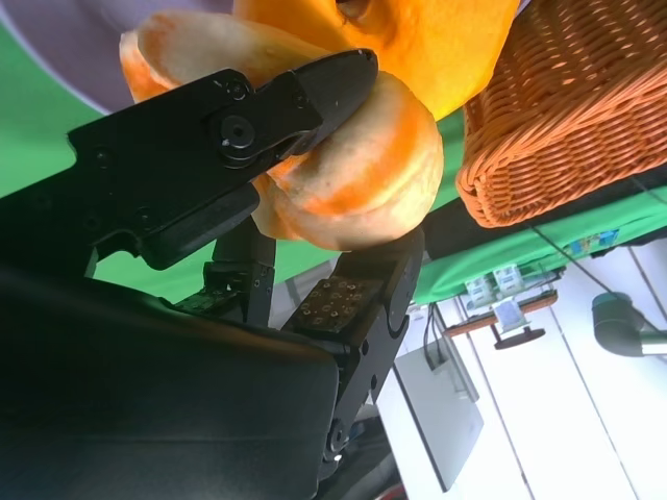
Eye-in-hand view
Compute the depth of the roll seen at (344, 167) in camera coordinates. ~10 cm
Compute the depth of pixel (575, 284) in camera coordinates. ~172 cm
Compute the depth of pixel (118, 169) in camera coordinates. ~7 cm
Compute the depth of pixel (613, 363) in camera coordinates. ~163 cm
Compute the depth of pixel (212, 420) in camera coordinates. ~6 cm
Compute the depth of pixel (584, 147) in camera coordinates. ~31 cm
